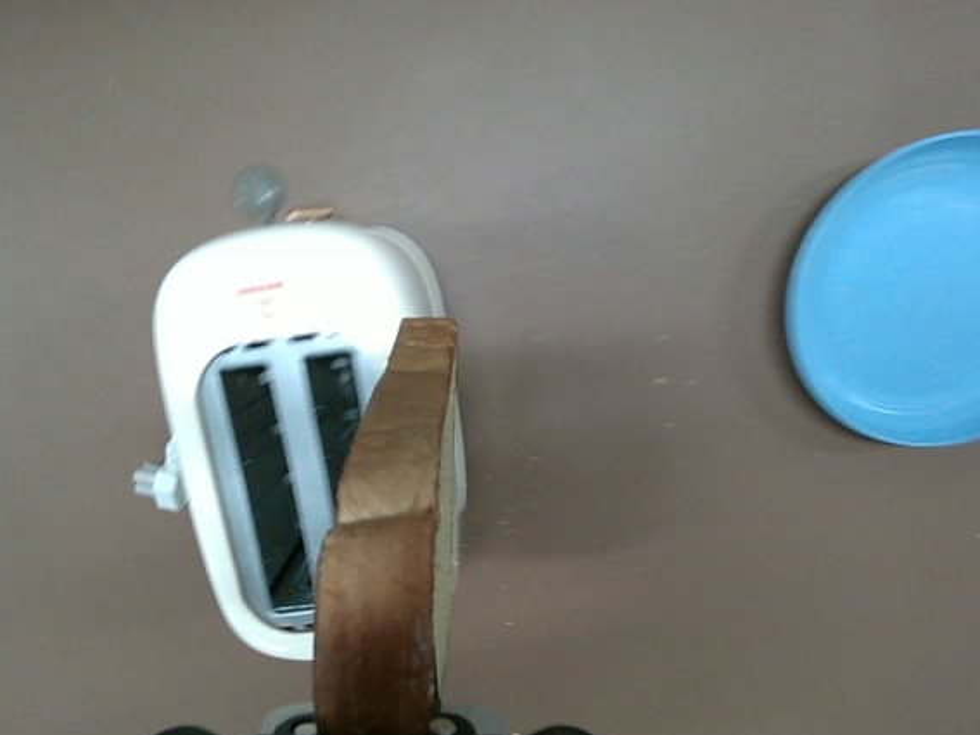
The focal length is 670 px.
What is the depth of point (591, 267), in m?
0.452
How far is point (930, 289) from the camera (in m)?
0.439
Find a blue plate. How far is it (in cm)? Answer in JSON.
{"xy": [882, 312], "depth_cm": 44.3}
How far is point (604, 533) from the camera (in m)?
0.496
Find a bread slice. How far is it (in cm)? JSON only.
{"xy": [389, 549], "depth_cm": 11.1}
